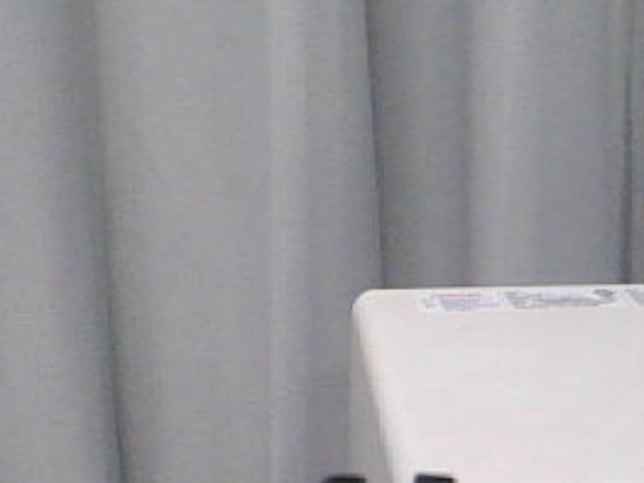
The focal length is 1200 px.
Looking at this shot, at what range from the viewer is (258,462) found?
0.69 m

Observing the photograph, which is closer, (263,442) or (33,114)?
(33,114)

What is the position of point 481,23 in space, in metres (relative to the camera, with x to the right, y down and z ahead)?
(0.085, -0.116, 0.637)

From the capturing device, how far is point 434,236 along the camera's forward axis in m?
0.68

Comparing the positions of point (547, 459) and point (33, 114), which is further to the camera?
point (33, 114)

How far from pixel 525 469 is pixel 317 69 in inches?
12.48

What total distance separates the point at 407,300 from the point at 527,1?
0.21m

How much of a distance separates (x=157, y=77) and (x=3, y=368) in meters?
0.17

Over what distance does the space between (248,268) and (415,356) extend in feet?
0.78

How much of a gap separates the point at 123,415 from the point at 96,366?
4.0 centimetres

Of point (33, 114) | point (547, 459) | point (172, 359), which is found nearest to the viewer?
point (547, 459)

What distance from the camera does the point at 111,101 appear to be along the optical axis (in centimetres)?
64.0

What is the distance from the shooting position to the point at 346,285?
64.8cm

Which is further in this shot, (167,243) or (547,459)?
(167,243)

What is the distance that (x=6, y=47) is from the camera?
608 mm

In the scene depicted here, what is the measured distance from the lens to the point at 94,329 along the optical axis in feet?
2.15

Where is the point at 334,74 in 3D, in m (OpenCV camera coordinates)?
(0.006, -0.086, 0.619)

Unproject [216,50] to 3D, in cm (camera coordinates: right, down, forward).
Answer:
(-5.5, -10.0, 63.3)

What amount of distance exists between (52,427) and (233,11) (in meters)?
0.24

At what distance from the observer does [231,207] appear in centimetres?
65.2

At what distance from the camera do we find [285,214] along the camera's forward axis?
0.63m

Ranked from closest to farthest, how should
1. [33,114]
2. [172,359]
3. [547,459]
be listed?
[547,459] → [33,114] → [172,359]

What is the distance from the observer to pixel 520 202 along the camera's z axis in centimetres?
65.6
